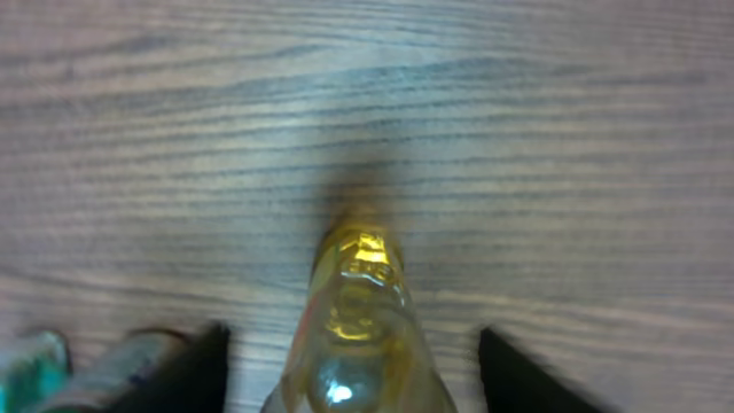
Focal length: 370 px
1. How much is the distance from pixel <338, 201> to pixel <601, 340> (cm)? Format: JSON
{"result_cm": 16.2}
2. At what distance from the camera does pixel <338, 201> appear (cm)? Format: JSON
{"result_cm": 18.8}
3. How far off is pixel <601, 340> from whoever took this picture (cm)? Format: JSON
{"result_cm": 20.2}
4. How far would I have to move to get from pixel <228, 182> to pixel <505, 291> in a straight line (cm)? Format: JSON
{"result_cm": 15.4}
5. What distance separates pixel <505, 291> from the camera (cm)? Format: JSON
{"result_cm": 19.7}
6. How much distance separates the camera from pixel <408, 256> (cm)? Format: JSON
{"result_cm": 19.3}
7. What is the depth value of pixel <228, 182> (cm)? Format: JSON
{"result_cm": 18.6}
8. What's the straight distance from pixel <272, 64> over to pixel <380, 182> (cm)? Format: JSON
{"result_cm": 7.7}
